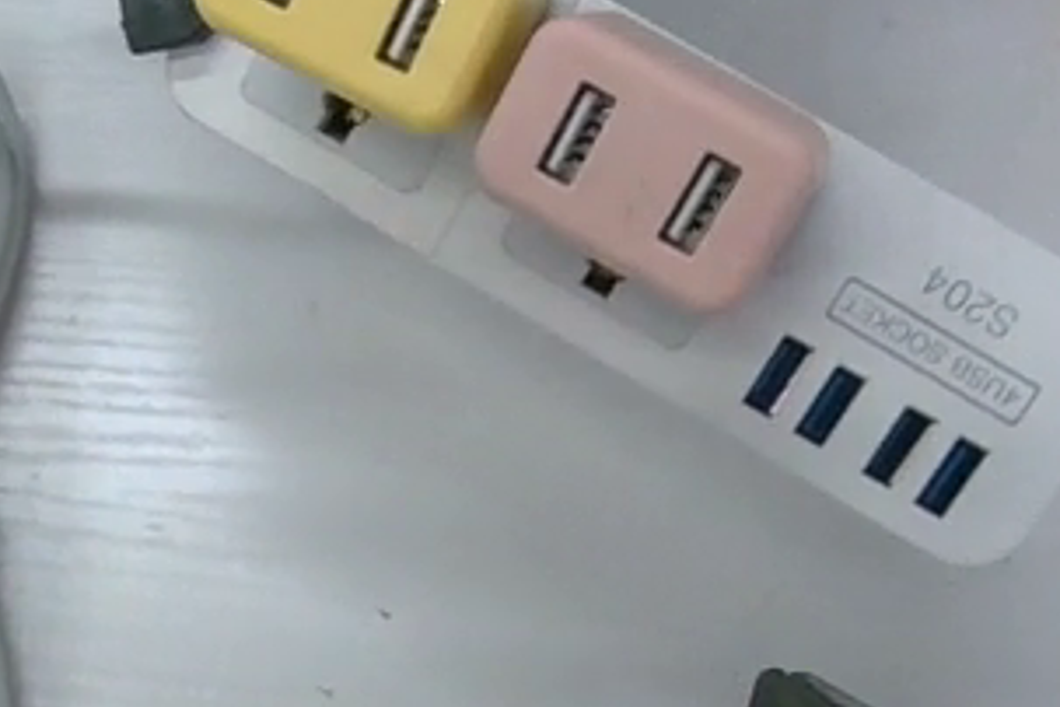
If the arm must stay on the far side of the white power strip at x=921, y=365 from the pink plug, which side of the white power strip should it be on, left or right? right
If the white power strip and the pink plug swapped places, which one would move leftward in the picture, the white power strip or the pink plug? the white power strip
